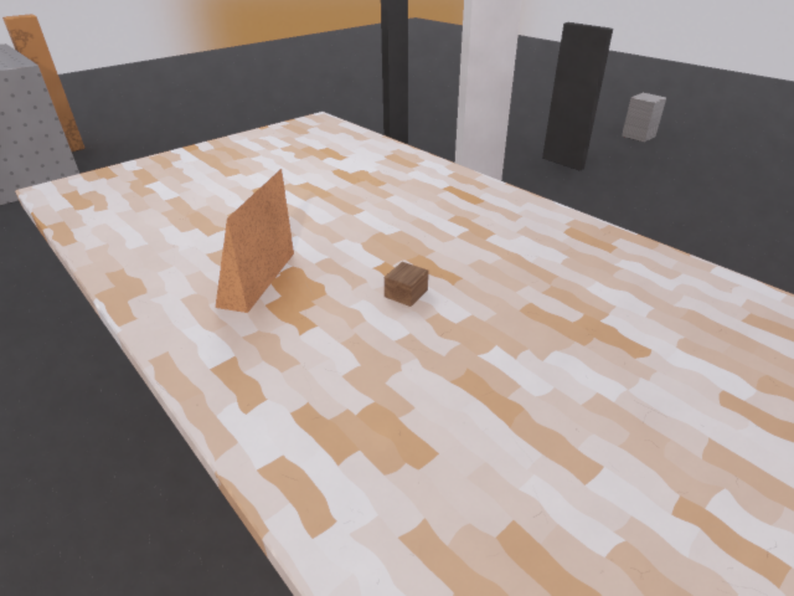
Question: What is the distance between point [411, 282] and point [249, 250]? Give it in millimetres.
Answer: 189

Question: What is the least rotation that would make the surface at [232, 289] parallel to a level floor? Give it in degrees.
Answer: 90

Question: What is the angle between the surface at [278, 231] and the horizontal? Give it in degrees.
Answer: 90

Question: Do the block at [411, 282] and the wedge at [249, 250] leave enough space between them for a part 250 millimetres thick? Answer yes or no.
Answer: no

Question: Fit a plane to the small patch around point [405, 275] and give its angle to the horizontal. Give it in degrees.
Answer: 0

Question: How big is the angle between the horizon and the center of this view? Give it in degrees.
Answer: 36

